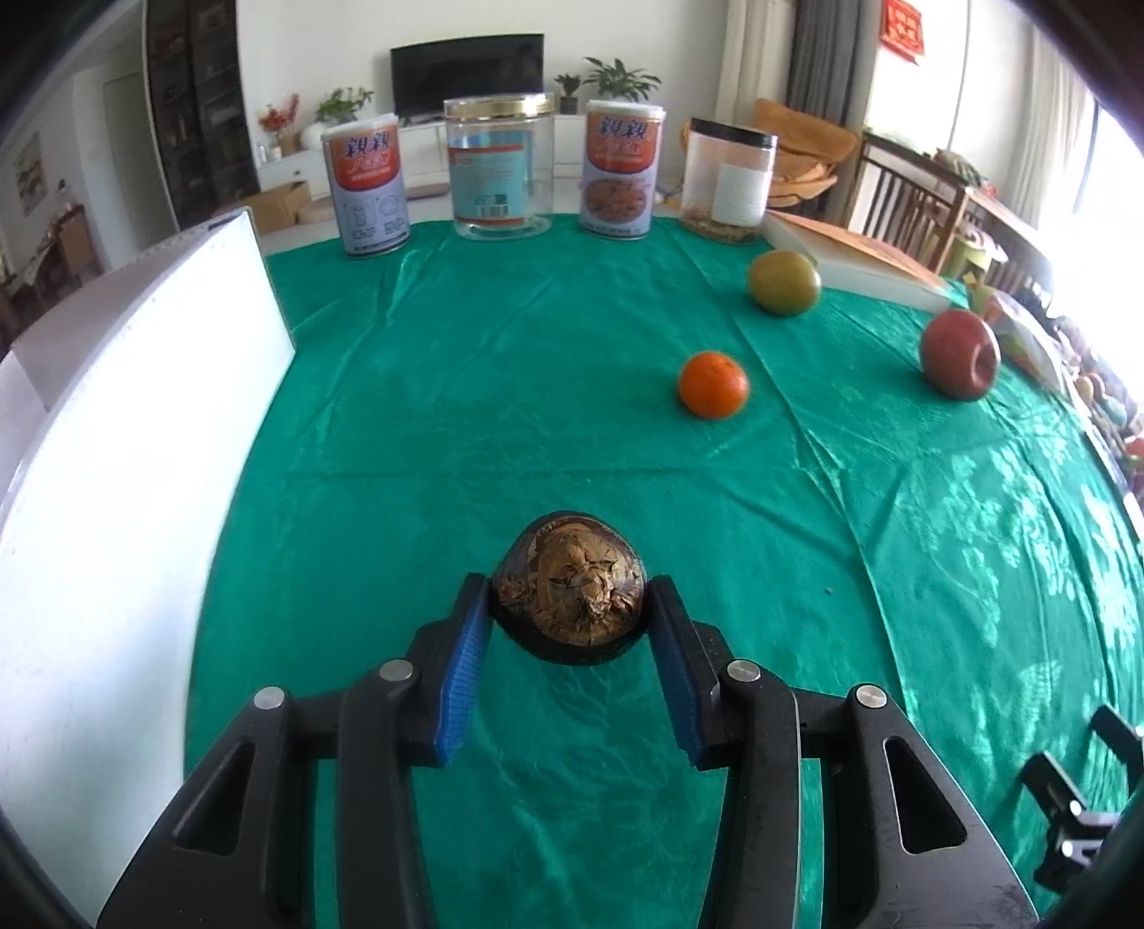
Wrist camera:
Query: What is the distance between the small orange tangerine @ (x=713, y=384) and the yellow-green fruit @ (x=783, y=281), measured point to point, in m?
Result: 0.132 m
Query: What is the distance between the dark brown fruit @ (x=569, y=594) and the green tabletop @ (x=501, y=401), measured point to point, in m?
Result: 0.123 m
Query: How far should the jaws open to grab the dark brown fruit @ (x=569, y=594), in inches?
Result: 1.6 in
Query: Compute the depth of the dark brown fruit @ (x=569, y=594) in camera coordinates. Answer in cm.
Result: 10.4 cm
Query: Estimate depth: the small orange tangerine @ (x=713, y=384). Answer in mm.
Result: 187 mm
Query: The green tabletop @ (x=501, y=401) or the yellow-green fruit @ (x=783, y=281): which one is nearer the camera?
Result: The green tabletop
